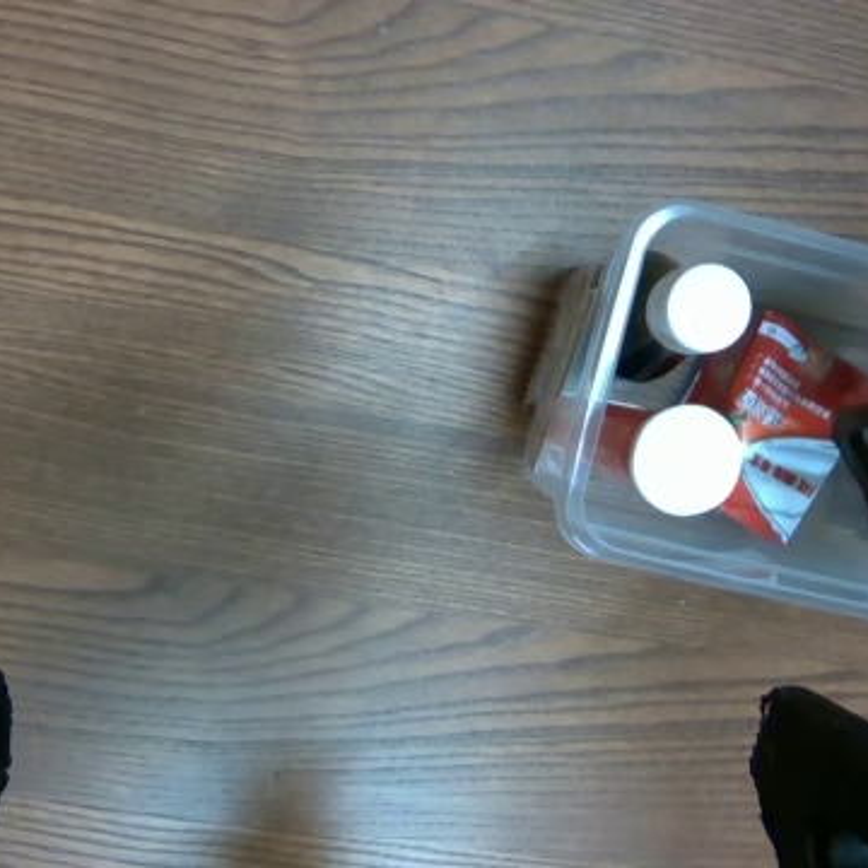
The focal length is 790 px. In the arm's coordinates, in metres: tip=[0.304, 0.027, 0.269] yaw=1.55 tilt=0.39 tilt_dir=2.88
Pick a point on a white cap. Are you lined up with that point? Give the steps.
White cap: at (683, 459)
Spot straight below the gripper: (319, 459)
Gap right in the image ≈ 0.108 m
Gap up in the image ≈ 0.015 m
Image right, in the arm's axes = (cos(yaw), sin(yaw)) = (cos(1.55), sin(1.55)) = (0.021, 1.000)
Image up, in the arm's axes = (-sin(yaw), cos(yaw)) = (-1.000, 0.021)
Move = gap right × image right + gap up × image up = 0.108 × (0.021, 1.000) + 0.015 × (-1.000, 0.021) = (-0.013, 0.108) m
Goal = tip + move = (0.304, 0.027) + (-0.013, 0.108) = (0.291, 0.135) m
Length of the move = √((-0.013)² + 0.108²) = 0.109 m
Lined up (within 0.02 m)? 0.109 ≥ 0.02, so no
